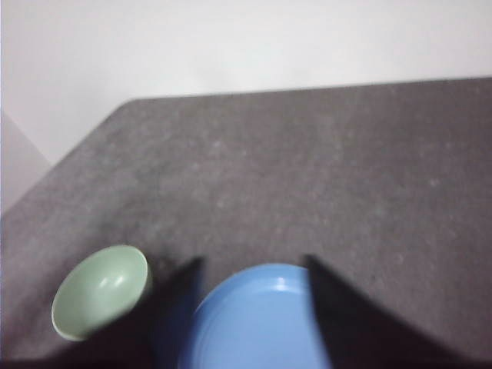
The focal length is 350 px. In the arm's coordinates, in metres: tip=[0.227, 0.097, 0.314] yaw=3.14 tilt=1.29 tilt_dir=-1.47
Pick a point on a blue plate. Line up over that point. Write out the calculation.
Blue plate: at (255, 322)
Spot straight below the gripper: below the picture
Gap right in the picture ≈ -0.092 m
Gap up in the picture ≈ 0.147 m
Picture right, in the arm's axes = (cos(yaw), sin(yaw)) = (cos(3.14), sin(3.14)) = (-1.000, 0.002)
Picture up, in the arm's axes = (-sin(yaw), cos(yaw)) = (-0.002, -1.000)
Move = gap right * picture right + gap up * picture up = -0.092 * (-1.000, 0.002) + 0.147 * (-0.002, -1.000) = (0.092, -0.147) m
New position = tip + move = (0.227, 0.097) + (0.092, -0.147) = (0.319, -0.050) m
Length of the move = sqrt(0.092^2 + (-0.147)^2) = 0.173 m
Lined up to begin with (within 0.02 m)? 0.173 >= 0.02, so no
